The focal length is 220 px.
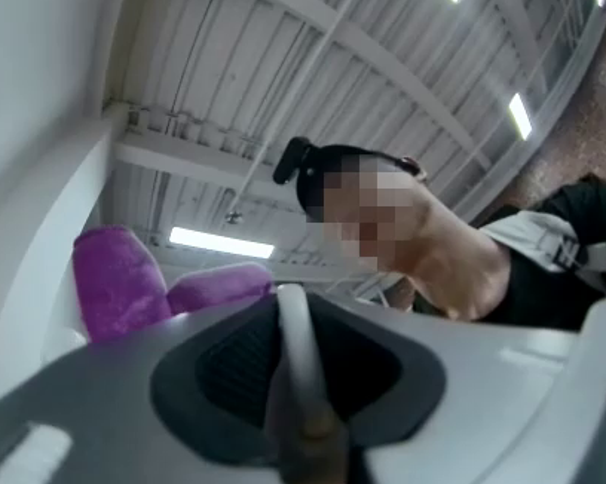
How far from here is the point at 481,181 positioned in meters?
3.484

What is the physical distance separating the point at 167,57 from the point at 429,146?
3246 millimetres

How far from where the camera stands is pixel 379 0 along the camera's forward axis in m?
1.139

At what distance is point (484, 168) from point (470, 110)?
139.5 cm

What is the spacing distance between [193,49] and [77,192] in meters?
1.318

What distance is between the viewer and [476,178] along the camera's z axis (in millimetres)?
3578

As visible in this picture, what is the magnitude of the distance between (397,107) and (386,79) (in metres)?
0.386

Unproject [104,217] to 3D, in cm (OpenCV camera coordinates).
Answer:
(-237.7, -16.6, 211.1)

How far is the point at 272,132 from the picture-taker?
1584 millimetres

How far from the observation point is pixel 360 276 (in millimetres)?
4889

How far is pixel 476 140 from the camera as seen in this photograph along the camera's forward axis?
2842 millimetres

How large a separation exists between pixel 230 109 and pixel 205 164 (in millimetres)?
547

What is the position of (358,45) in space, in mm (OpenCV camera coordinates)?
(470, -1439, 1250)

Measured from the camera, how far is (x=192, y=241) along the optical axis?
2075 mm

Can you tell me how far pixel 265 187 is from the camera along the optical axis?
2.147 metres

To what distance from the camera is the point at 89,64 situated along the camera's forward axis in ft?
2.384

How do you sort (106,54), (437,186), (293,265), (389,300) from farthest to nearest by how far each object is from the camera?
(389,300), (293,265), (437,186), (106,54)

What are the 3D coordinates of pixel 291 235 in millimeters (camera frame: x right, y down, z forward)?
(-167, -99, 3471)

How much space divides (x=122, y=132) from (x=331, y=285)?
4.355 metres

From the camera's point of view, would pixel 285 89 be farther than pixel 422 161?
No

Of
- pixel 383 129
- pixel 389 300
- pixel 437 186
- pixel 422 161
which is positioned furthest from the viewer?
pixel 389 300

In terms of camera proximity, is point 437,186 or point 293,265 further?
point 293,265
